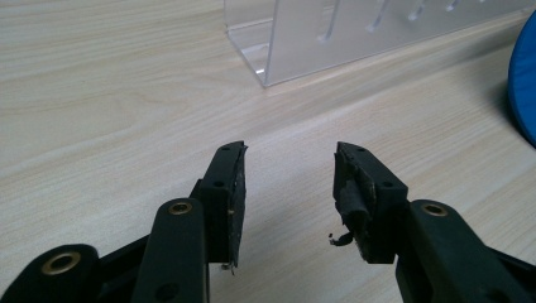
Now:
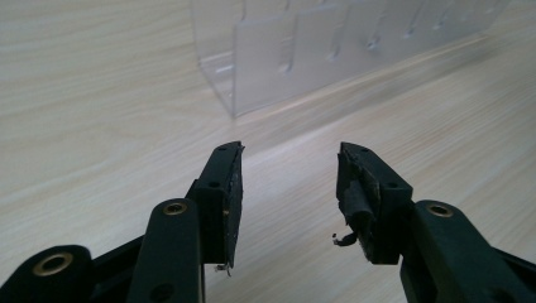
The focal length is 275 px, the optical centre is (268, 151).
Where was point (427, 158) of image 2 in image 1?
[468, 138]
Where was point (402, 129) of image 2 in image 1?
[441, 108]
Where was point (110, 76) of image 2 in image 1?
[135, 40]
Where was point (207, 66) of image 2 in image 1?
[236, 34]
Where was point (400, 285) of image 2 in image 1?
hidden
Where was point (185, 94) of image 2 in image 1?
[213, 61]
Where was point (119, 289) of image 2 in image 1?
on the gripper
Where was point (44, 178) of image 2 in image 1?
[71, 141]
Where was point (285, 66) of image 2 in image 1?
[322, 35]
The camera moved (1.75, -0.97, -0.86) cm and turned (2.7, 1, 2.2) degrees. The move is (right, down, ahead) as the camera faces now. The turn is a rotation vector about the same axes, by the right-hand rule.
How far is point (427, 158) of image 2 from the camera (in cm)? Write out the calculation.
Same point in image 1: (468, 138)
Lens distortion: small
Without the rotation = (468, 138) rotated by (-2.7, -1, -2.2) degrees = (460, 144)
Parallax in x = 460 - 427 = 33 px
Pixels from centre = 460 - 268 = 192 px
Depth = (focal length × move right - pixels from centre × move ahead) / parallax = (275 × 1.75 - 192 × (-0.86)) / 33 = (481.25 - (-165.12)) / 33 = 646.37 / 33 = 19.6 cm
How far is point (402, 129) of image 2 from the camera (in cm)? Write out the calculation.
Same point in image 1: (441, 108)
Lens distortion: small
Without the rotation = (441, 108) rotated by (-2.7, -1, -2.2) degrees = (432, 115)
Parallax in x = 432 - 402 = 30 px
Pixels from centre = 432 - 268 = 164 px
Depth = (focal length × move right - pixels from centre × move ahead) / parallax = (275 × 1.75 - 164 × (-0.86)) / 30 = (481.25 - (-141.04)) / 30 = 622.29 / 30 = 20.7 cm
